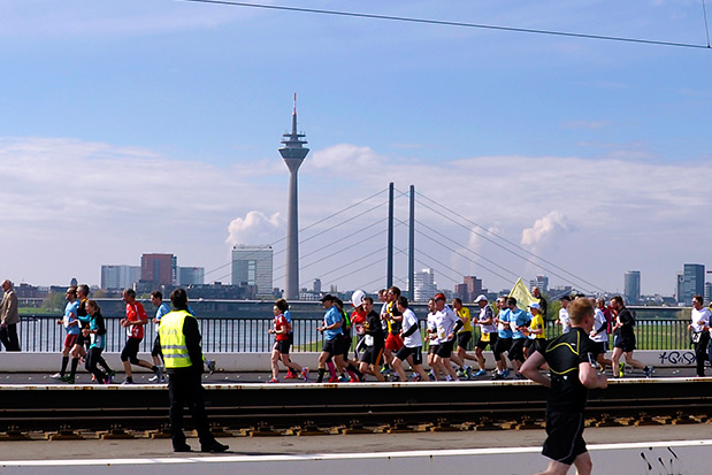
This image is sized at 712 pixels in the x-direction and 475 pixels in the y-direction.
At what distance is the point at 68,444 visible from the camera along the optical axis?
11505 mm

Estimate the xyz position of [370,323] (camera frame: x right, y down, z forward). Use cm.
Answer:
(24, 141, 1770)

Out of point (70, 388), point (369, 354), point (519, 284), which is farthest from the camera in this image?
point (519, 284)

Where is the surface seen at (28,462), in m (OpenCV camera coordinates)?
(-2.45, 1.69, 8.09)

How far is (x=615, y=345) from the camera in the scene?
20.9 metres

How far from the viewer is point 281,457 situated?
879 centimetres

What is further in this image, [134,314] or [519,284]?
[519,284]

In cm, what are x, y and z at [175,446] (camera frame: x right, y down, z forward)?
(-172, 199, 1027)

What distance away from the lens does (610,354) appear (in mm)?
27207

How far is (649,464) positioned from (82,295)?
1140 cm

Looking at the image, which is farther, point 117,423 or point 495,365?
point 495,365

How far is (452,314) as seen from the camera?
18.9 metres

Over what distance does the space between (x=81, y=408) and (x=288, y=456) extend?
5575mm

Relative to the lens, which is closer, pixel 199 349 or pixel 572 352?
pixel 572 352

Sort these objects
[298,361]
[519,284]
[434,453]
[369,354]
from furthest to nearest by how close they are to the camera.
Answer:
[519,284]
[298,361]
[369,354]
[434,453]

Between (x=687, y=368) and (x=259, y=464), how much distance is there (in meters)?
18.6

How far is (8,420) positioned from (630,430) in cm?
756

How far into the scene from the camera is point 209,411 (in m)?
13.4

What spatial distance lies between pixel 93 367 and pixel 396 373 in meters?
5.45

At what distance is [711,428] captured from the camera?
544 inches

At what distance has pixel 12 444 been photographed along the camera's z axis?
1145 centimetres

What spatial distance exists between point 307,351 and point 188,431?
14.4 metres

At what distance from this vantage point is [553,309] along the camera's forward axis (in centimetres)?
7092
